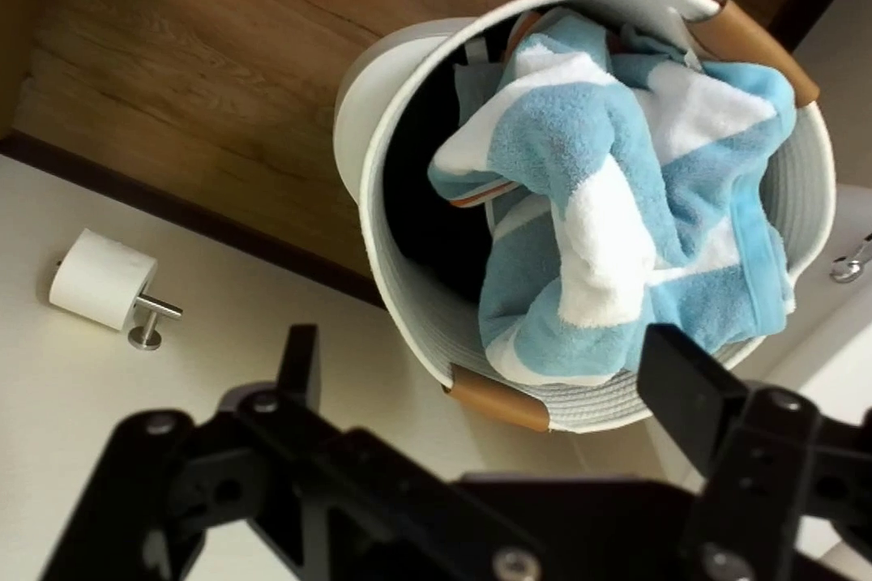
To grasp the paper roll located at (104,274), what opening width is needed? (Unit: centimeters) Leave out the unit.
10.7
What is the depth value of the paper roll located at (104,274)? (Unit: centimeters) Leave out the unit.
82.9
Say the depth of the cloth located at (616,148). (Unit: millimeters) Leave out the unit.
423
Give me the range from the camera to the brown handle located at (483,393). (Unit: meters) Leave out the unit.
0.577
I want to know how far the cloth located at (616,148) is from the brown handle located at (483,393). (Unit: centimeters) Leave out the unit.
26.1
